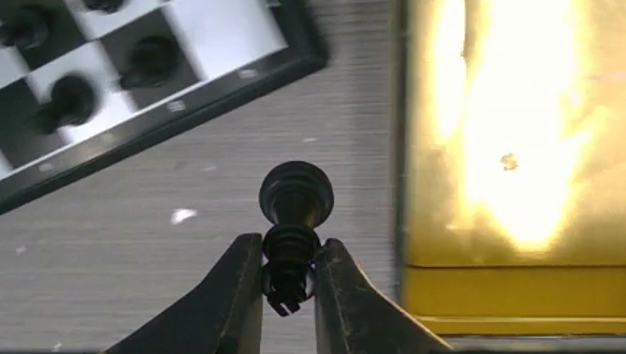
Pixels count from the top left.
Q: What's the depth of the spot at pixel 61,38 in this frame in centimetres?
A: 23.6 cm
Q: Please report the distance between the lens and the spot at pixel 535,302. Use centimetres.
A: 25.1 cm
Q: The spot at pixel 256,36 vs the spot at pixel 83,269, which is nearer the lens?
A: the spot at pixel 256,36
Q: Say how far the spot at pixel 61,38 is from the spot at pixel 237,319. Use centimetres.
A: 18.1 cm
